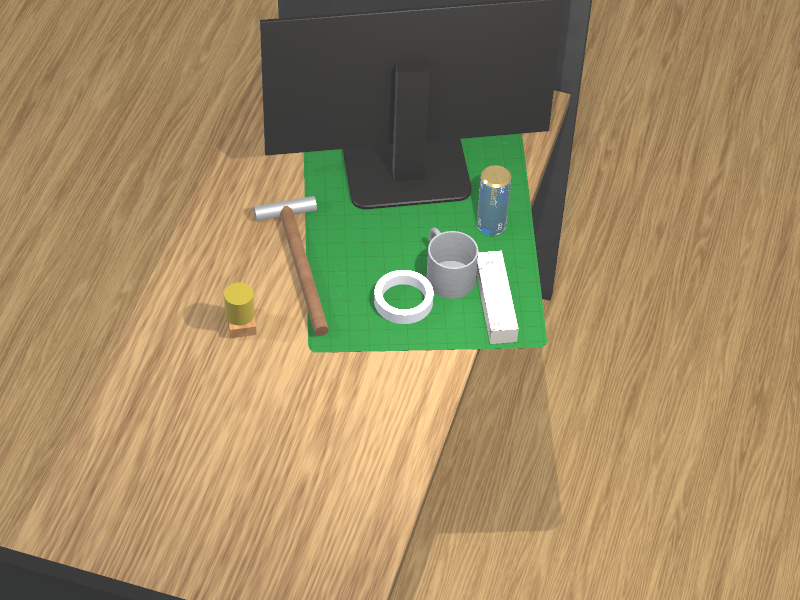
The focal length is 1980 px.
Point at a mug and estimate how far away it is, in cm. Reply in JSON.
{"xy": [451, 263], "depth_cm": 347.8}
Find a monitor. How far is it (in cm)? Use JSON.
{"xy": [408, 90], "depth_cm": 341.8}
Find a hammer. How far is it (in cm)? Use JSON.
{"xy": [298, 252], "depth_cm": 345.6}
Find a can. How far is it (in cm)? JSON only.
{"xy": [493, 200], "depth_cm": 345.0}
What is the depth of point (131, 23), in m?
4.794
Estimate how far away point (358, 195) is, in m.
3.567
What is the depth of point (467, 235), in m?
3.420
